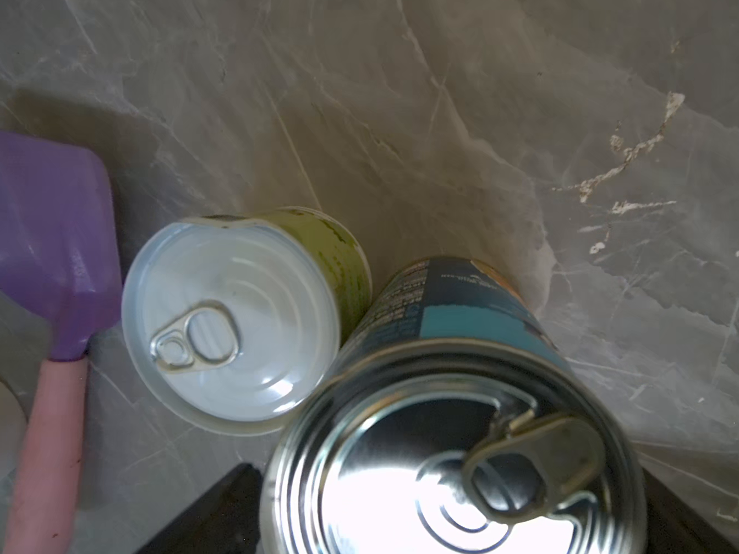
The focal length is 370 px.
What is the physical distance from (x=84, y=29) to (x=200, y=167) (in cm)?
7.4

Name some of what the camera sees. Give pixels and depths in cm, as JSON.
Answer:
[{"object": "tall blue can", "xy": [450, 471], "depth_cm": 8.1}, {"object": "short green can", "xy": [230, 323], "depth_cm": 13.9}]

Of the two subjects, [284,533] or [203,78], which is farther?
[203,78]

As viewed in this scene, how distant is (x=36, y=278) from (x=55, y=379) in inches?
1.88

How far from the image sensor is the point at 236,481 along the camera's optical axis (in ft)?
0.32

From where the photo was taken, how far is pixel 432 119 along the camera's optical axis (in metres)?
0.17

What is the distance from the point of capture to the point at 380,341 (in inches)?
3.34

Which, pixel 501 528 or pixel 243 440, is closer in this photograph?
pixel 501 528

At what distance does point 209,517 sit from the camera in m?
0.09

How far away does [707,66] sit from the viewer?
0.14 meters

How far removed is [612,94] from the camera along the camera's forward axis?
0.497 feet

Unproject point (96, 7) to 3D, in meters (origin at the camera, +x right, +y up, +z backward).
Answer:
(-0.120, 0.114, -0.190)

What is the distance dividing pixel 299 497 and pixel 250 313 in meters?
0.07

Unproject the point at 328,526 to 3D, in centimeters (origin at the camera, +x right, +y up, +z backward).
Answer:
(-0.9, -5.4, -8.8)

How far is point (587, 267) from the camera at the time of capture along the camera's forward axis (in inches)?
6.58

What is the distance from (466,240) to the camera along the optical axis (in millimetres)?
177

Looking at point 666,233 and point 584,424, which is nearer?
point 584,424

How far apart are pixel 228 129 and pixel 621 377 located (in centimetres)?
22.8
